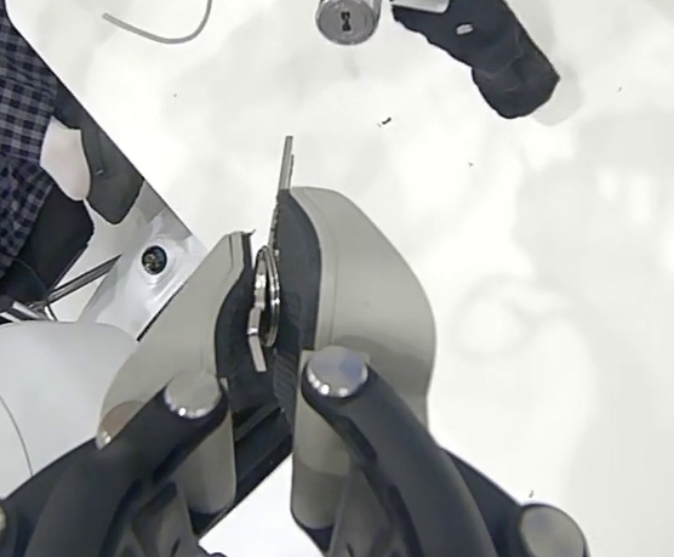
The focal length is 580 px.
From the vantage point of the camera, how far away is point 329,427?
8.5 cm

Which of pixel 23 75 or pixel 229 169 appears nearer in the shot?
pixel 229 169

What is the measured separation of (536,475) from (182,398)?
45.8cm

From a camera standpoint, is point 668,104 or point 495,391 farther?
point 495,391

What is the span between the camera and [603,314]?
1.453 feet

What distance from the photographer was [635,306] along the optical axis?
43.3cm

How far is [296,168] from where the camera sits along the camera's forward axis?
517mm

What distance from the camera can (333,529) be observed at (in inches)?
3.69

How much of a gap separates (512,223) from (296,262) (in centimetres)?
37.3

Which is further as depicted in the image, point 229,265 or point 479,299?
point 479,299

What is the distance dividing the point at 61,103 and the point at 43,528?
0.80 m

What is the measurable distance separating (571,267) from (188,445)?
1.367 ft

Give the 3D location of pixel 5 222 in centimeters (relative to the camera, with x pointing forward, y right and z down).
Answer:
(78.7, -47.9, -7.8)

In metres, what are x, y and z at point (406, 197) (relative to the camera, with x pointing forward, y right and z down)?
(0.484, 0.055, -0.068)

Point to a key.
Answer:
[286, 185]

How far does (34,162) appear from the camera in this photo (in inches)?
29.55

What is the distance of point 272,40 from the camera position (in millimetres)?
506

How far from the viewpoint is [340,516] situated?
91 mm
